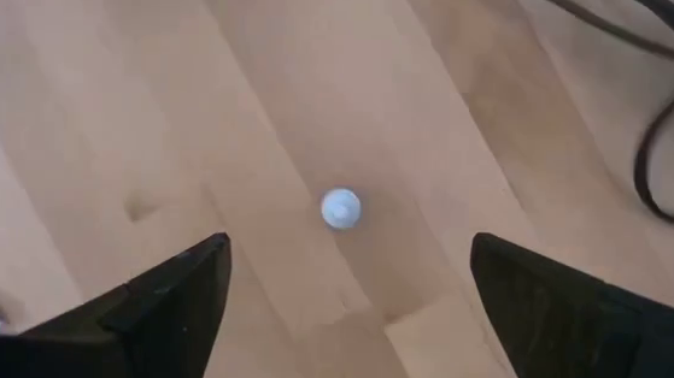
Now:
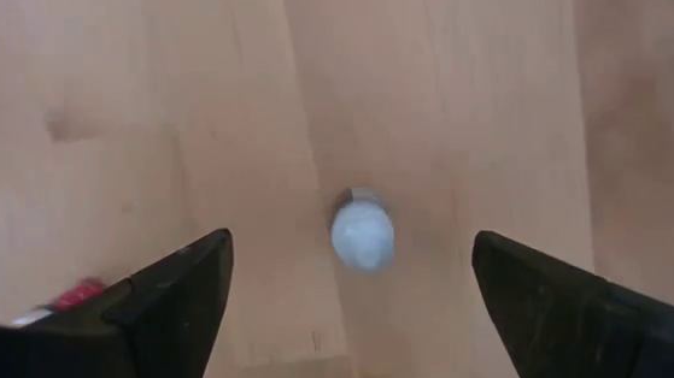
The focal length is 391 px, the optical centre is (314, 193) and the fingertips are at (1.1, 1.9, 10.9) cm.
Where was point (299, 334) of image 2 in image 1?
[328, 297]
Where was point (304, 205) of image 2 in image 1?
[302, 208]
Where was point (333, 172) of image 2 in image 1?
[315, 182]
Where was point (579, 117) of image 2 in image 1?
[458, 97]
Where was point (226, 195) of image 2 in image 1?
[250, 218]
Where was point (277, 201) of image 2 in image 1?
[284, 211]
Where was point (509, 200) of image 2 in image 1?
[434, 163]
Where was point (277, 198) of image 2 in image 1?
[283, 208]
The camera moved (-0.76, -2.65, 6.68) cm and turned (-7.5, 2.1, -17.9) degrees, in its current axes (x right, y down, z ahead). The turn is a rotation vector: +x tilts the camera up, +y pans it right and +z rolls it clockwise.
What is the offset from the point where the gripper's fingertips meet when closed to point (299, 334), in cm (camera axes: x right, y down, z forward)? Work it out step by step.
Match in image 1: (328, 297)
Lens distortion: small
Corrected for the turn = (328, 297) rotated by (7.5, -2.1, 17.9) degrees = (290, 242)
Disparity in y = 242 - 334 = -92 px
Pixels from centre = 242 - 193 = 49 px
Depth = (focal length × move down - pixels from centre × move ahead) / disparity = (391 × (-2.65) - 49 × 6.68) / (-92) = (-1036.15 - 327.32) / (-92) = -1363.47 / (-92) = 14.8 cm
Right of the camera = (x - centre x) × depth / focal length = (299 - 314) × 14.8 / 391 = -0.6 cm
Down from the camera = (y - centre y) × depth / focal length = (334 - 193) × 14.8 / 391 = 5.3 cm
Offset = (right, down, depth) - fingertips = (-0.6, 5.3, 14.8) - (1.1, 1.9, 10.9) = (-1.7, 3.4, 3.9) cm
Between the fingers? no
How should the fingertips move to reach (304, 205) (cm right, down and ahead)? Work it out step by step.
Match in image 1: (302, 208)
Lens distortion: small
Corrected for the turn = (302, 208) rotated by (7.5, -2.1, 17.9) degrees = (292, 151)
Disparity in y = 151 - 205 = -54 px
Pixels from centre = 151 - 193 = -42 px
Depth = (focal length × move down - pixels from centre × move ahead) / disparity = (391 × (-2.65) - (-42) × 6.68) / (-54) = (-1036.15 - (-280.56)) / (-54) = -755.59 / (-54) = 14.0 cm
Right of the camera = (x - centre x) × depth / focal length = (304 - 314) × 14.0 / 391 = -0.4 cm
Down from the camera = (y - centre y) × depth / focal length = (205 - 193) × 14.0 / 391 = 0.4 cm
Offset = (right, down, depth) - fingertips = (-0.4, 0.4, 14.0) - (1.1, 1.9, 10.9) = (-1.5, -1.5, 3.1) cm
Between the fingers? no
